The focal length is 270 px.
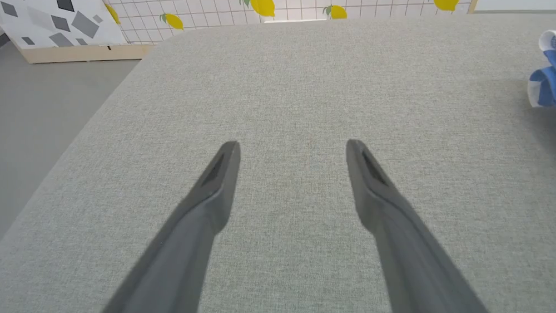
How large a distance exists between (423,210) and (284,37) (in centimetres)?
30.4

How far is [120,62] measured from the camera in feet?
3.809

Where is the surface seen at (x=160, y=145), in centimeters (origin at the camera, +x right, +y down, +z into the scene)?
(-12.3, -1.2, 28.5)

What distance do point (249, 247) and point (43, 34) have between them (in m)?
1.419

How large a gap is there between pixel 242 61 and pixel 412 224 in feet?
1.088

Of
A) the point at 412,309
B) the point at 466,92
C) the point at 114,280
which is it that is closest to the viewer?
the point at 412,309

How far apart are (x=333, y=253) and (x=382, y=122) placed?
0.430 feet

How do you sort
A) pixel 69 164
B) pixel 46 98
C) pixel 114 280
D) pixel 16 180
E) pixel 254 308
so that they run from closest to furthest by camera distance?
1. pixel 254 308
2. pixel 114 280
3. pixel 69 164
4. pixel 16 180
5. pixel 46 98

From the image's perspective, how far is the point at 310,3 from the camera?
85.7 cm

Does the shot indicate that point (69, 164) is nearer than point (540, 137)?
No

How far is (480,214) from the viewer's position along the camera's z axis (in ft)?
0.652

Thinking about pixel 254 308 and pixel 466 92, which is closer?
pixel 254 308

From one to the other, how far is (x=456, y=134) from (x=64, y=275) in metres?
0.349

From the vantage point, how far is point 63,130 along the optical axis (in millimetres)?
940

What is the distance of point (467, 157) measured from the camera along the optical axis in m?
0.224

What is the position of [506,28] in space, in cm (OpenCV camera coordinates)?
(31.7, -17.6, 34.5)

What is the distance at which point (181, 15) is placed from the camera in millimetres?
940

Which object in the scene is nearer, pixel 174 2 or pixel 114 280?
pixel 114 280

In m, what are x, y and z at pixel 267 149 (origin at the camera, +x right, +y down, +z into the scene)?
(-0.010, -0.007, 0.259)

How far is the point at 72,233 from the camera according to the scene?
240 millimetres

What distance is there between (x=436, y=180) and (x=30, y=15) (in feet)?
4.896

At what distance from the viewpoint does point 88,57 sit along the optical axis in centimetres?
114.7

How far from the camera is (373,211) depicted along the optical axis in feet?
0.282
